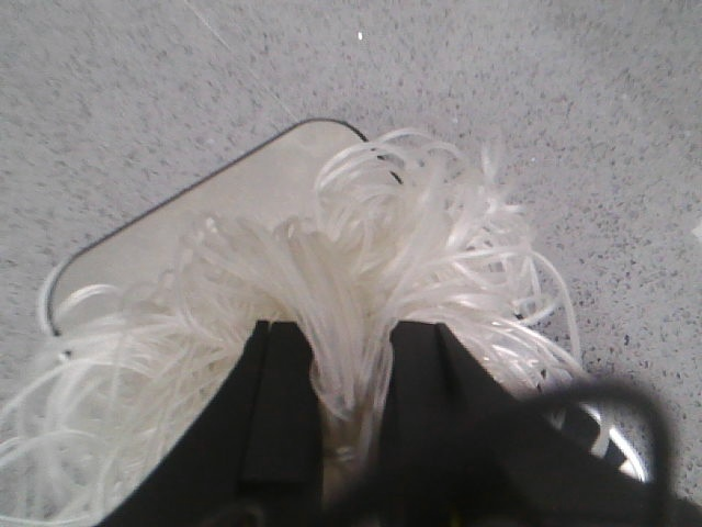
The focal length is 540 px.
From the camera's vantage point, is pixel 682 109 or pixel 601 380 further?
pixel 682 109

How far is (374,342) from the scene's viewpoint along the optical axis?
0.113 meters

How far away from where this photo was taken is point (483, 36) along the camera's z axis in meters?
0.303

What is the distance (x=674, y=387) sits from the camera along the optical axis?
23.5cm

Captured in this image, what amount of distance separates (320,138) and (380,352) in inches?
5.23

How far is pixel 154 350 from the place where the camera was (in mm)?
151

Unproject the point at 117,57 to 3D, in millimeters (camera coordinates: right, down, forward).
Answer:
(-120, -93, 278)

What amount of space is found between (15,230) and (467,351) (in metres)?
0.221

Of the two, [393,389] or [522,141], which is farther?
[522,141]

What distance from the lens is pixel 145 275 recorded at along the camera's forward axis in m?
0.195

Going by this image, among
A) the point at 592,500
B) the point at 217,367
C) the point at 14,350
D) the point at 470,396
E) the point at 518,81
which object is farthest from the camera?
the point at 518,81

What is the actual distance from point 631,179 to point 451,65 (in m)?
0.110

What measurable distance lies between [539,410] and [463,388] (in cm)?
3.1

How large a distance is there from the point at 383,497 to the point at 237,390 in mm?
28

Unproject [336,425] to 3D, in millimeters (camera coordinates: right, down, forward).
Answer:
(-3, 36, 105)

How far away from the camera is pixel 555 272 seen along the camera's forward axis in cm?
24.8

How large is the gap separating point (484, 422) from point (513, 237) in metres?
0.113

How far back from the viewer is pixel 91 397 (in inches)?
6.43

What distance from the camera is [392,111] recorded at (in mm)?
278

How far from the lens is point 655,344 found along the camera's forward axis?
0.242 metres

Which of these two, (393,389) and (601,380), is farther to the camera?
(601,380)

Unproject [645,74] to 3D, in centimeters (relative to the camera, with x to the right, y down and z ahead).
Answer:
(16.3, -9.2, 30.2)

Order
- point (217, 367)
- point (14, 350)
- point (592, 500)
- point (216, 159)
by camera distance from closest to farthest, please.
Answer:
1. point (592, 500)
2. point (217, 367)
3. point (14, 350)
4. point (216, 159)
